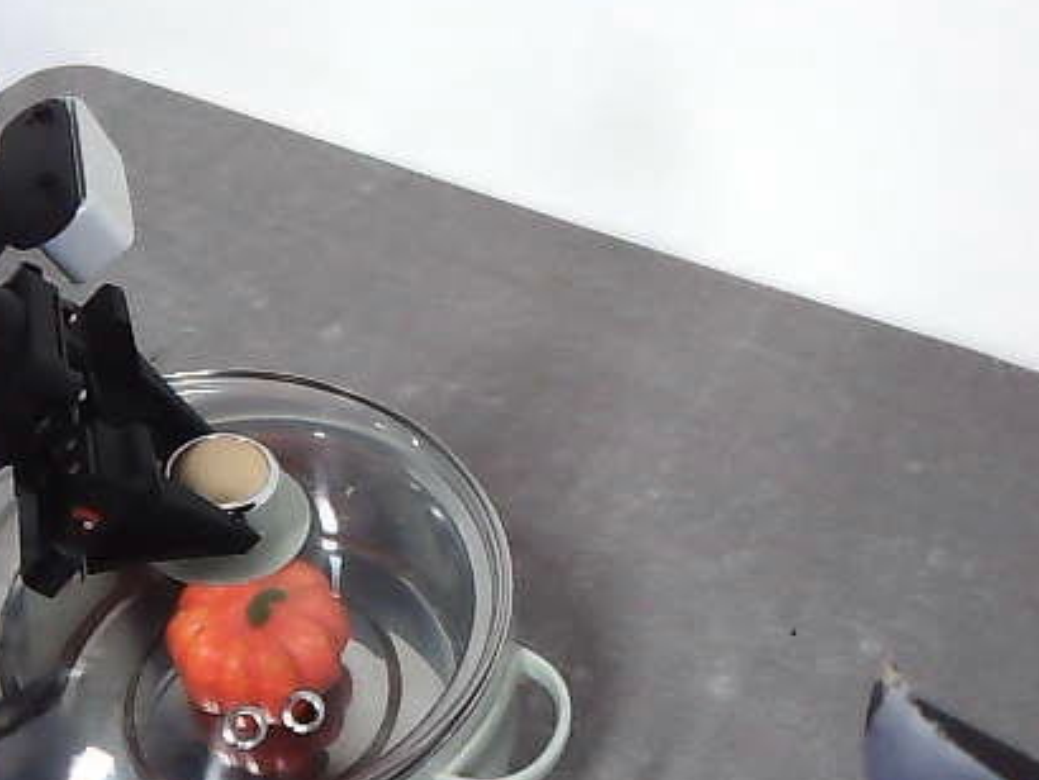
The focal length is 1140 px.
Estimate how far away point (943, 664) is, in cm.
62.9
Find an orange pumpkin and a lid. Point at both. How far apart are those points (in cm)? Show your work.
Orange pumpkin: pixel (252, 644), depth ≈ 51.0 cm
Lid: pixel (404, 538), depth ≈ 57.2 cm
Difference in the image plane ≈ 7.8 cm
Depth difference = 57.2 - 51.0 = 6.2 cm
Total distance = √(difference in the image plane² + depth difference²) = √(7.8² + 6.2²) = 10.0 cm
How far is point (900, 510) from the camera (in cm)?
70.2
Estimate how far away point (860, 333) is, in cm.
81.2
